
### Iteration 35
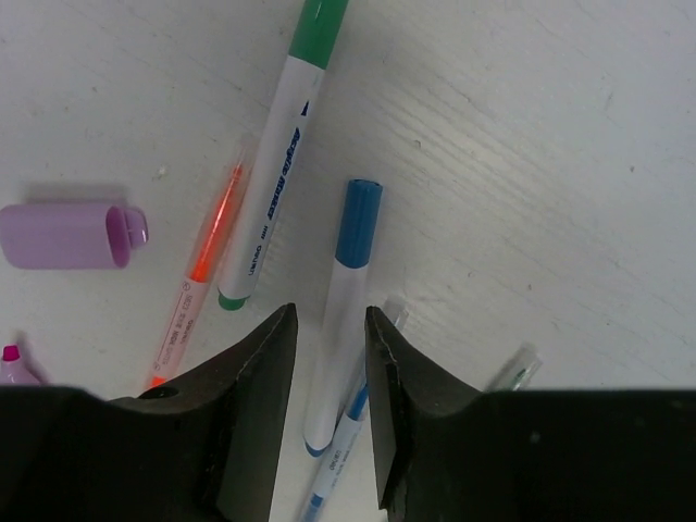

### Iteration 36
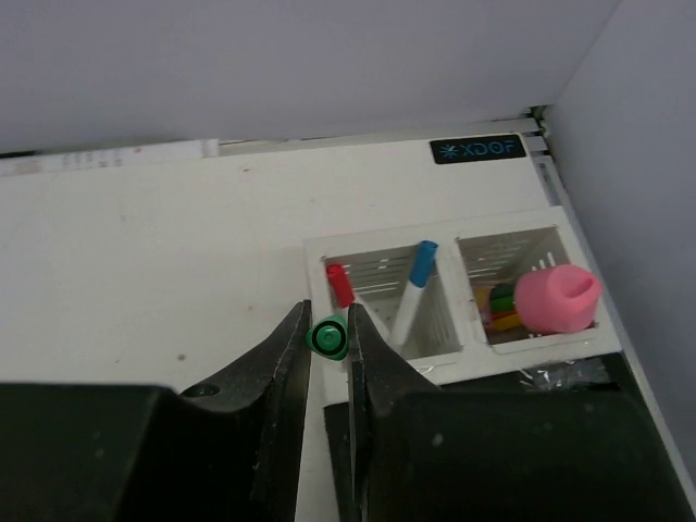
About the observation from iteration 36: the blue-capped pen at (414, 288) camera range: 0.29 m

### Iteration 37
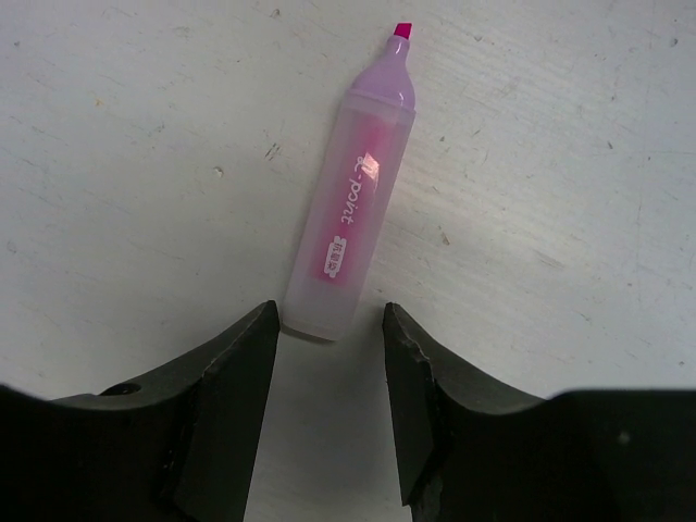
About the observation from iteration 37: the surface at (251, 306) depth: 0.15 m
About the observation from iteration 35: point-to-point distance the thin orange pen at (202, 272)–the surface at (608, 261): 0.16 m

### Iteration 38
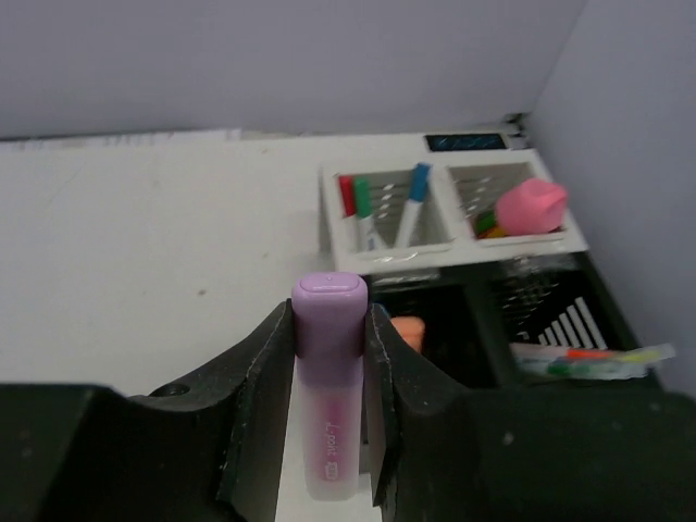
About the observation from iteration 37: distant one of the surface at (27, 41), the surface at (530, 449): The surface at (27, 41)
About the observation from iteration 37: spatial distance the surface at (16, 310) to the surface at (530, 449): 0.17 m
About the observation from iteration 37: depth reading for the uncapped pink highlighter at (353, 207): 0.13 m
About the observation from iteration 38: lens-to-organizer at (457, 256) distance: 0.30 m
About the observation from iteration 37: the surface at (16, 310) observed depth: 0.15 m
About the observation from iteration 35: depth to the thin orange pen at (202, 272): 0.16 m
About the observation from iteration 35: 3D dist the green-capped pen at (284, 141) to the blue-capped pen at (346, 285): 0.06 m
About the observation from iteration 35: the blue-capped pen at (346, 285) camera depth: 0.17 m
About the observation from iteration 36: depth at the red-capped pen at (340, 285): 0.28 m
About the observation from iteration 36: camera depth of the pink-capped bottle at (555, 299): 0.25 m
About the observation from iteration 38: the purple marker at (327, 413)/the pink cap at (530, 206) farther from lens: The pink cap
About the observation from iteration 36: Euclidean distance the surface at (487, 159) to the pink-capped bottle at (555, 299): 0.28 m
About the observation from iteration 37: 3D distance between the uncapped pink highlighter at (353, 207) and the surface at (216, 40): 0.07 m
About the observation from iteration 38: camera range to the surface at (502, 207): 0.32 m
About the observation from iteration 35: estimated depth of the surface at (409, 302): 0.17 m
